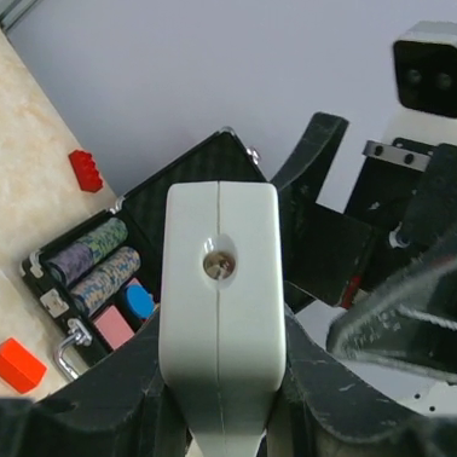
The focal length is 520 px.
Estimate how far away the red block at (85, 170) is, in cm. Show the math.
Real size ≈ 6.9 cm
Opposite edges: (77, 150), (94, 191)
Apparent size = √((94 − 77)² + (191 − 150)²) = 44 px
Distance = focal length × real size ÷ apparent size = 520 × 6.9 ÷ 44 = 81.5 cm
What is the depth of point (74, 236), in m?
0.661
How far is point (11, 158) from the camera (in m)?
0.695
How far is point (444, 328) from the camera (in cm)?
23.3
